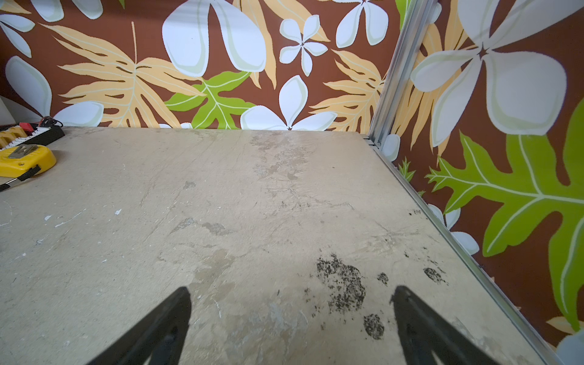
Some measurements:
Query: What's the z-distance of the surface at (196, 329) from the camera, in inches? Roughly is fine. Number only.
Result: 7
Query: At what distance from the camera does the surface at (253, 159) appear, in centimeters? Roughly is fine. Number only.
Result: 37
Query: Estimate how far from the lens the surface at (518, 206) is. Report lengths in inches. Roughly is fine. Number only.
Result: 10
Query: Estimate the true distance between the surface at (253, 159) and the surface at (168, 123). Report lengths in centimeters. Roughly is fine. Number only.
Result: 24
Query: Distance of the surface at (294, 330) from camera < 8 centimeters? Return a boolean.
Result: false
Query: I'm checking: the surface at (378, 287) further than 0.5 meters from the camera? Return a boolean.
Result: false
